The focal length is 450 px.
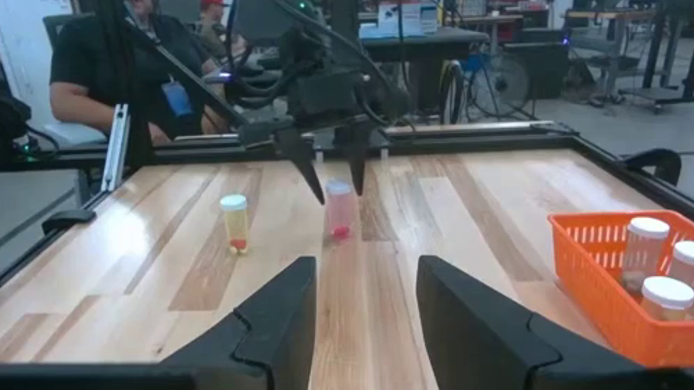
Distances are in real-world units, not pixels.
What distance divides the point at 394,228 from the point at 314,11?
0.820 ft

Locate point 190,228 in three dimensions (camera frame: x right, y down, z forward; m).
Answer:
(-0.190, 0.041, 0.538)

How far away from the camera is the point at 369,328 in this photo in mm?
365

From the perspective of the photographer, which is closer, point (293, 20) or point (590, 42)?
point (293, 20)

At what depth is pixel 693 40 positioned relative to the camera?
3806 mm

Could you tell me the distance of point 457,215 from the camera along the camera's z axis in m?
0.54

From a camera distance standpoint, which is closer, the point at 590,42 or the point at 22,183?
the point at 22,183

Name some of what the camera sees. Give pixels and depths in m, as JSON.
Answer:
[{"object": "person", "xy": [145, 54], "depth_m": 0.699}, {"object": "pink-tinted pill bottle", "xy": [337, 211], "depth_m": 0.488}]

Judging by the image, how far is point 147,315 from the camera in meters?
0.38

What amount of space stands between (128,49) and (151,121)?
15.3 cm

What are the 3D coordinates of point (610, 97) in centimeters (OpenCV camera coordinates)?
(216.3, -80.1, 379.6)

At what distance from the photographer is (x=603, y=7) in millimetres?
3566

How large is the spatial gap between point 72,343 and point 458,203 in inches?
17.38

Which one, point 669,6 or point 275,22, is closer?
point 275,22

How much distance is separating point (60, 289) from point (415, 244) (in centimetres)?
35.9

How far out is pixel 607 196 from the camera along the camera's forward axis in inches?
22.96

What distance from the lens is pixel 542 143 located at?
0.77m

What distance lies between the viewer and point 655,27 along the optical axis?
3552mm
